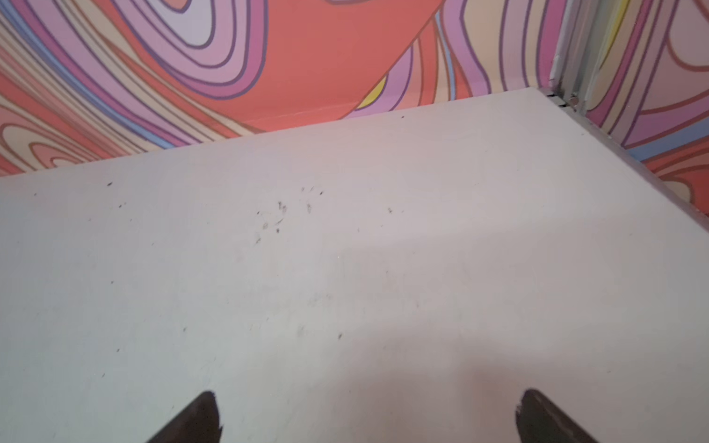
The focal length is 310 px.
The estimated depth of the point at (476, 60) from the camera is 40.1 cm.
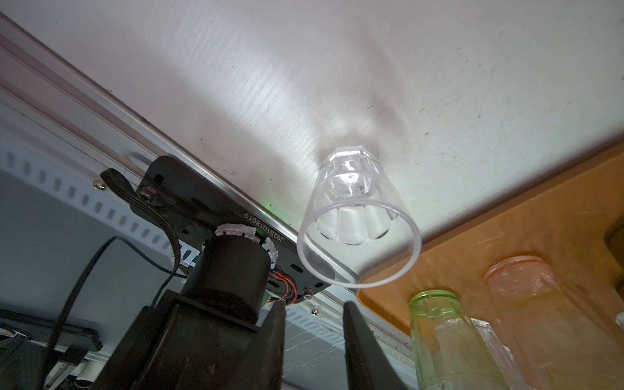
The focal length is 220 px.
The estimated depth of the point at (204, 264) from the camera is 16.0 cm.
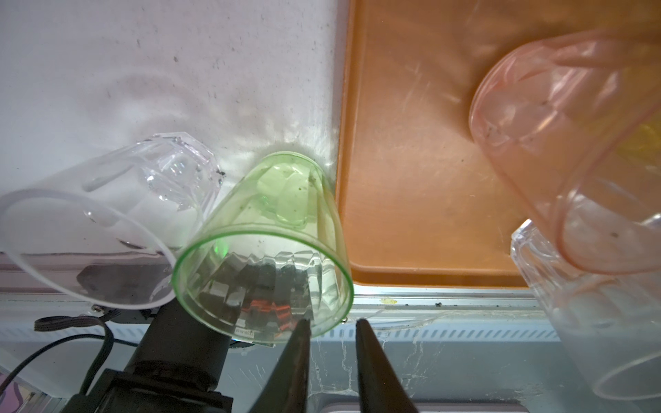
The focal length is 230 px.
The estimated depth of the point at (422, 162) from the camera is 14.5 cm.
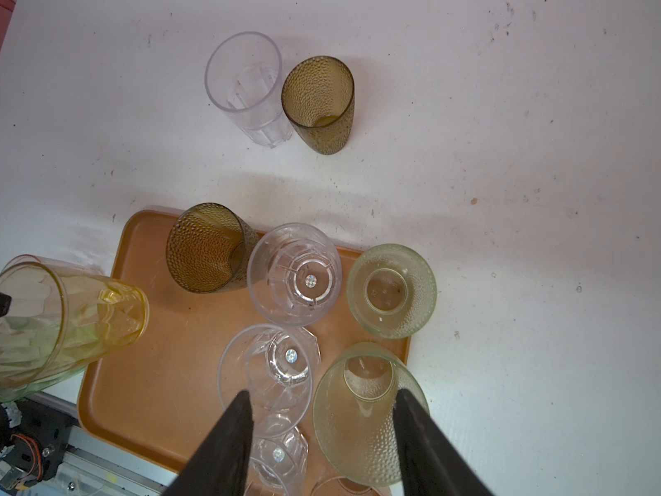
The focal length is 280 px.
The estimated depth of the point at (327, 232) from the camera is 33.1 cm.
